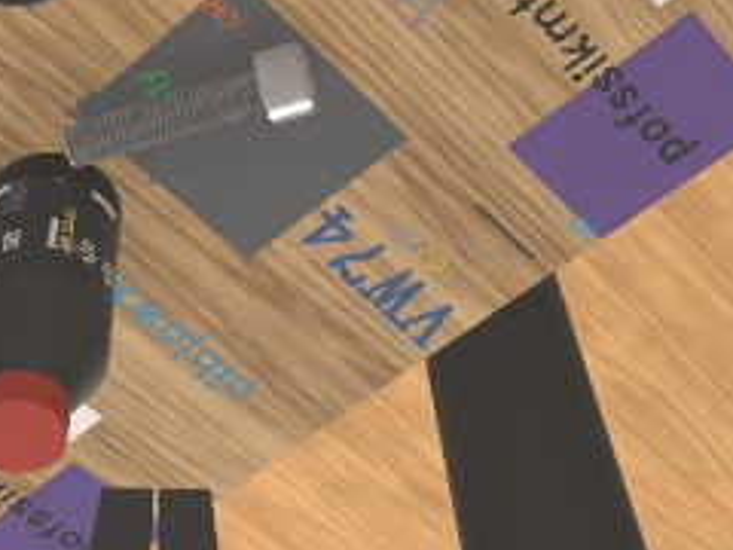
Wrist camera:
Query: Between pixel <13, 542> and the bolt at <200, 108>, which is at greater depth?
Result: Pixel <13, 542>.
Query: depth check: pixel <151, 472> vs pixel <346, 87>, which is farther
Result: Pixel <151, 472>.
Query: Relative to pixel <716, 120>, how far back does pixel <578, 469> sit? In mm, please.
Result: 212 millimetres.
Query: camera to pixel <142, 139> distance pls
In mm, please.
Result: 475 millimetres.
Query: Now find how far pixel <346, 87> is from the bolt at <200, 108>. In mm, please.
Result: 54 millimetres.
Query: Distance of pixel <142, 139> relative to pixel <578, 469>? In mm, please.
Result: 342 millimetres.
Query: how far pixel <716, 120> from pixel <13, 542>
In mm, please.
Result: 343 millimetres.
